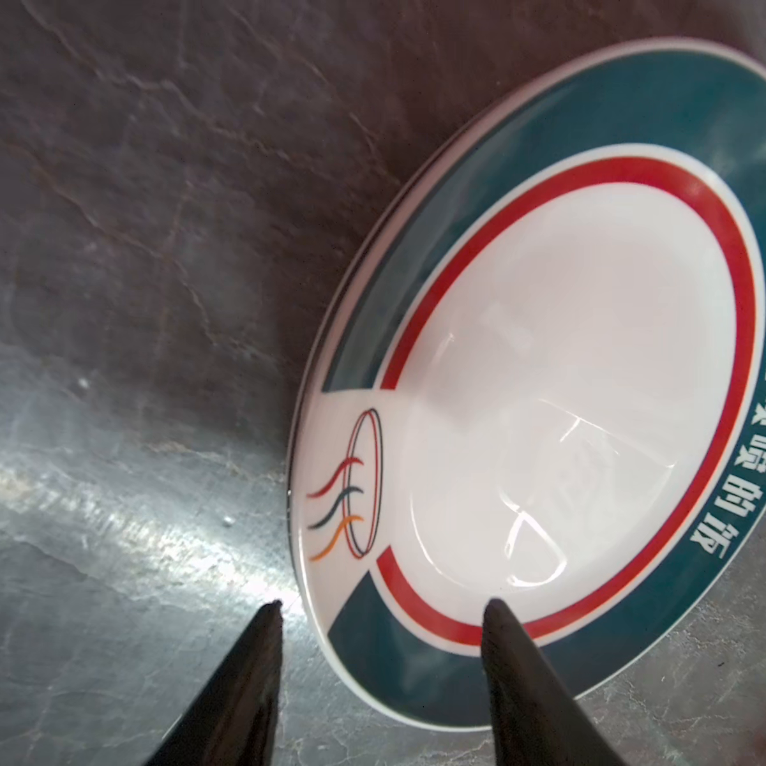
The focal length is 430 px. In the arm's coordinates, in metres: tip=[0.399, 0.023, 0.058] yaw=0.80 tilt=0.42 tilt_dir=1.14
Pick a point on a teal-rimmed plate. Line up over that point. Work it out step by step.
Teal-rimmed plate: at (538, 412)
Spot straight below the gripper: (352, 558)
Error right in the picture ~ 0.068 m
Error up in the picture ~ 0.023 m
Picture right, in the arm's axes = (cos(yaw), sin(yaw)) = (cos(0.80), sin(0.80)) = (0.697, 0.717)
Picture up, in the arm's axes = (-sin(yaw), cos(yaw)) = (-0.717, 0.697)
Move = error right * picture right + error up * picture up = 0.068 * (0.697, 0.717) + 0.023 * (-0.717, 0.697) = (0.031, 0.065) m
Target = tip + move = (0.399, 0.023) + (0.031, 0.065) = (0.430, 0.088) m
Distance to move = sqrt(0.031**2 + 0.065**2) = 0.072 m
Lined up before the move (within 0.02 m)? 0.072 >= 0.02, so no
